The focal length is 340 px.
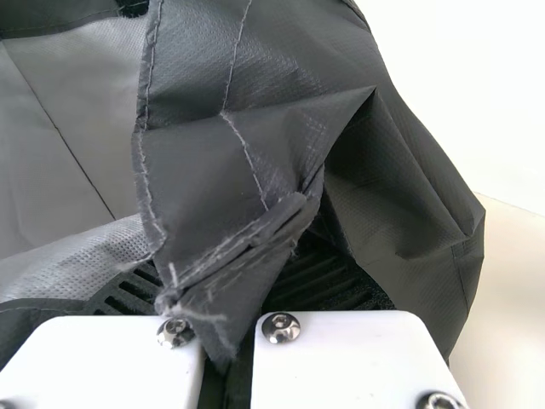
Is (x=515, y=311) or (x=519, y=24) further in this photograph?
(x=515, y=311)

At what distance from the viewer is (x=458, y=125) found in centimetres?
35.4

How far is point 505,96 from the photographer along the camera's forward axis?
0.962ft

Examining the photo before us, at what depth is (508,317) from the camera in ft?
1.036

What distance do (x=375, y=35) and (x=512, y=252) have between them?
0.885ft

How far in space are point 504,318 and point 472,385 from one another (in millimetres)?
72

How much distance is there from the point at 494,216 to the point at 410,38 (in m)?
0.220

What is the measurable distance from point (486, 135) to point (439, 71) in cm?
8.2

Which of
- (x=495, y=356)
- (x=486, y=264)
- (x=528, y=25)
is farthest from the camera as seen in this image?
(x=486, y=264)

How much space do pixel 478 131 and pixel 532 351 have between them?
0.211 metres

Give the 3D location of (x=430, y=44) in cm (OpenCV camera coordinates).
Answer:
(14.6, -14.8, 30.8)

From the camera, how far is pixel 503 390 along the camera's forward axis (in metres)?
0.285

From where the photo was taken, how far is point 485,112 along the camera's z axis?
31.9cm

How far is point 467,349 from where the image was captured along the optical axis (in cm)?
31.3

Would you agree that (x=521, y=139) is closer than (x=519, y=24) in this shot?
No

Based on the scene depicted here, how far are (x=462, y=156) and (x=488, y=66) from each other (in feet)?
0.392

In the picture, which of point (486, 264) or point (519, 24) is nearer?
point (519, 24)

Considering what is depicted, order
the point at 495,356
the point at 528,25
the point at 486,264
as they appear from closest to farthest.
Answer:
the point at 528,25
the point at 495,356
the point at 486,264

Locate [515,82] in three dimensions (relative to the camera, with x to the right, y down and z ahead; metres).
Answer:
(0.204, -0.103, 0.279)

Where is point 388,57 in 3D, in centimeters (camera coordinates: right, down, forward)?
(12.3, -15.6, 35.4)

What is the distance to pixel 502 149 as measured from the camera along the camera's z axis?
336mm

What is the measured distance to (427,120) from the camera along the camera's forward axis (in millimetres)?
380

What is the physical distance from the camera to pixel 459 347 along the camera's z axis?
317 mm
